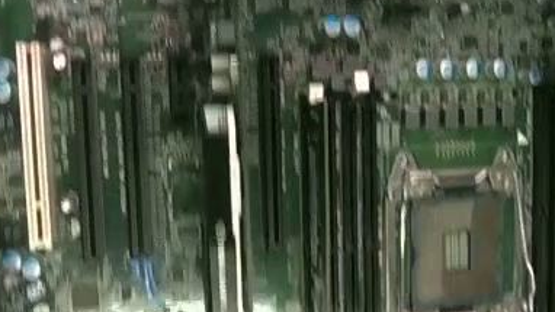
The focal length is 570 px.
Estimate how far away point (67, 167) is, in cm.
25.1
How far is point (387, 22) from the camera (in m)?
0.276
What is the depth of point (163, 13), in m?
0.256
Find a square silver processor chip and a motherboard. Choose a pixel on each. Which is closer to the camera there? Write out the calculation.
Square silver processor chip: pixel (454, 232), depth ≈ 29.0 cm
Motherboard: pixel (144, 150), depth ≈ 25.8 cm
Compare the depths: 25.8 < 29.0
Answer: motherboard
